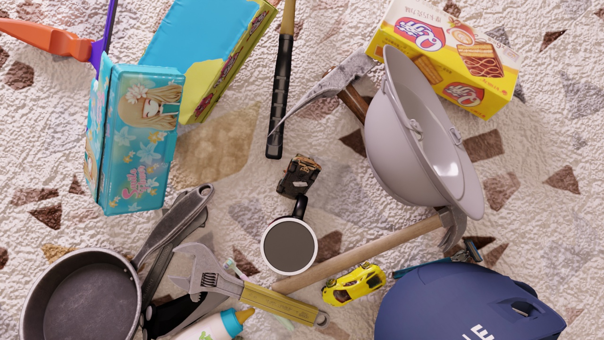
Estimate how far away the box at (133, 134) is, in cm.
64.5
